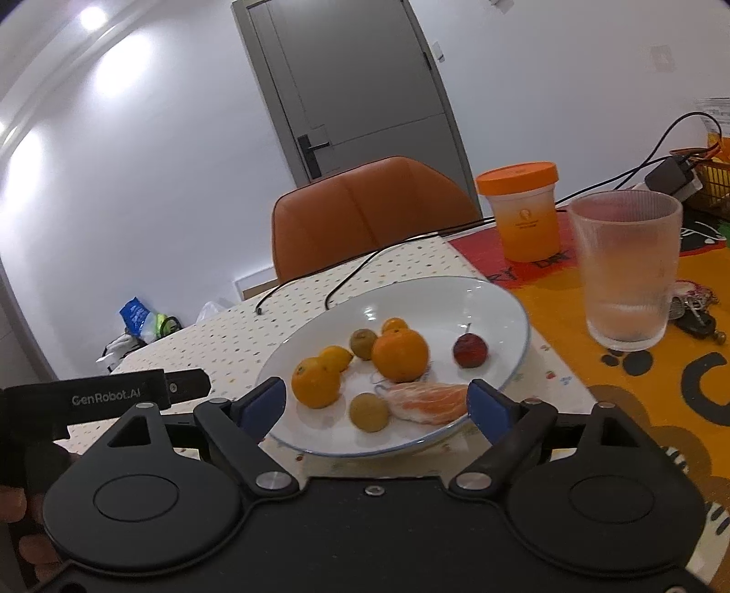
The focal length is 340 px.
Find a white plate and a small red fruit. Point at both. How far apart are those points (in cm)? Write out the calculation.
White plate: pixel (502, 310), depth ≈ 23.9 cm
Small red fruit: pixel (470, 350), depth ≈ 22.7 cm
Offset across the image ≈ 3.9 cm
Depth offset = 23.9 - 22.7 = 1.2 cm
Total distance = sqrt(offset across the image^2 + depth offset^2) = sqrt(3.9^2 + 1.2^2) = 4.1 cm
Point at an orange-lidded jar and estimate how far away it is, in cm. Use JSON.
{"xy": [524, 212], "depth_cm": 34.4}
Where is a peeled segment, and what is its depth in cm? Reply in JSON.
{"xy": [429, 402], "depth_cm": 18.7}
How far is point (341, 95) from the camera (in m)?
1.46
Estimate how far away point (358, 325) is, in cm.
31.9
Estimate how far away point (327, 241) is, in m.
0.70
